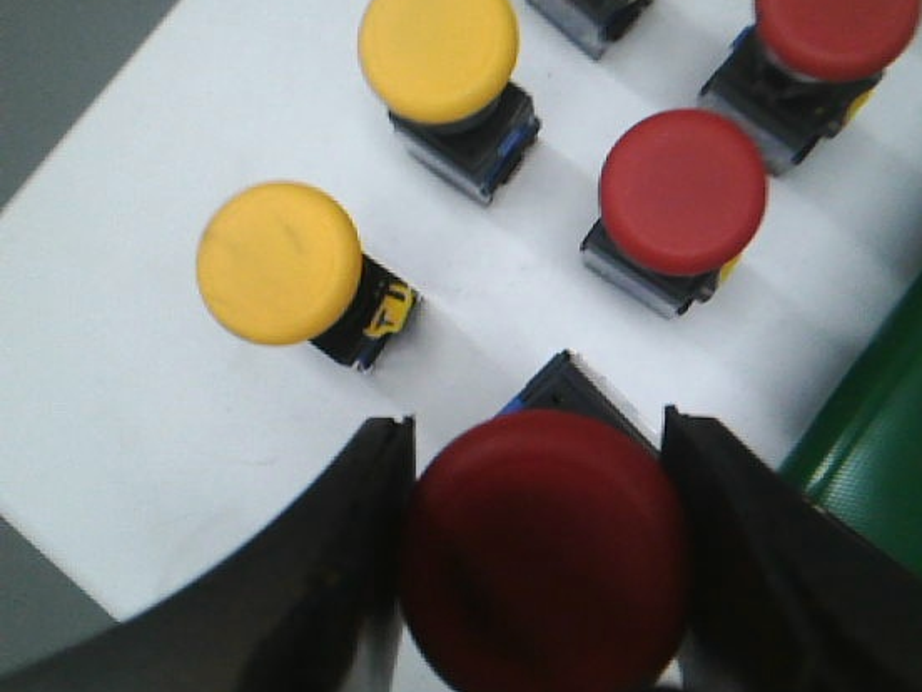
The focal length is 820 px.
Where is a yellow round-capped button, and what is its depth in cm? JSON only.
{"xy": [279, 258], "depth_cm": 18.8}
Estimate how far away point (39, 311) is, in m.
0.265
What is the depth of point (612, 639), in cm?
10.0
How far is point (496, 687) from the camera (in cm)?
10.2
